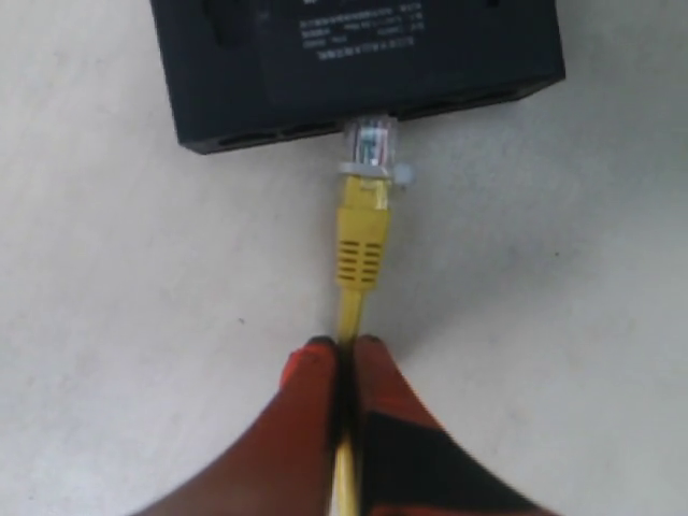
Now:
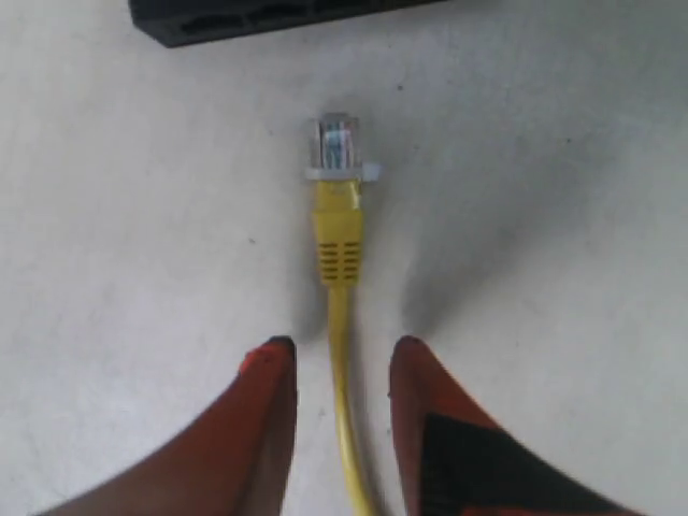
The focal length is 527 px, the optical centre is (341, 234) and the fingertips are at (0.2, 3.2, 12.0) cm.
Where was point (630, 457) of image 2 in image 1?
out of view
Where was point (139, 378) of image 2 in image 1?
[105, 453]
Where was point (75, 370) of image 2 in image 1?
[36, 439]
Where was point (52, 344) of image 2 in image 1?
[15, 410]
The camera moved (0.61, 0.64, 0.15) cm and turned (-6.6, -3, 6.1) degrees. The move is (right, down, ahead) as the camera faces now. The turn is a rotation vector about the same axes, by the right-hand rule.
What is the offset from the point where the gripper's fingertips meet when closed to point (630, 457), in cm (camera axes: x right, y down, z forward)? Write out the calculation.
Same point in image 1: out of view, so can't triangulate
Estimated depth ≈ 14.4 cm
Right of the camera = (x - centre x) * depth / focal length = (630 - 341) * 14.4 / 527 = 7.9 cm
Down from the camera = (y - centre y) * depth / focal length = (457 - 234) * 14.4 / 527 = 6.1 cm
From the fingertips = (right, down, depth) - fingertips = (7.9, 6.1, 14.4) - (0.2, 3.2, 12.0) = (7.7, 2.9, 2.4) cm
Between the fingers? no
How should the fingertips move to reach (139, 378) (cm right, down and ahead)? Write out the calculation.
Same point in image 1: (105, 453)
Lens distortion: small
Corrected for the turn = (105, 453) rotated by (6.6, 3, -6.1) degrees = (166, 402)
Shift in x = 166 - 139 = 27 px
Pixels from centre = 166 - 341 = -175 px
Depth = (focal length * move right - pixels from centre * move ahead) / shift = (527 * 0.61 - (-175) * 0.15) / 27 = (321.47 - (-26.25)) / 27 = 347.72 / 27 = 12.9 cm
Right of the camera = (x - centre x) * depth / focal length = (139 - 341) * 12.9 / 527 = -4.9 cm
Down from the camera = (y - centre y) * depth / focal length = (378 - 234) * 12.9 / 527 = 3.5 cm
From the fingertips = (right, down, depth) - fingertips = (-4.9, 3.5, 12.9) - (0.2, 3.2, 12.0) = (-5.1, 0.3, 0.9) cm
Between the fingers? no
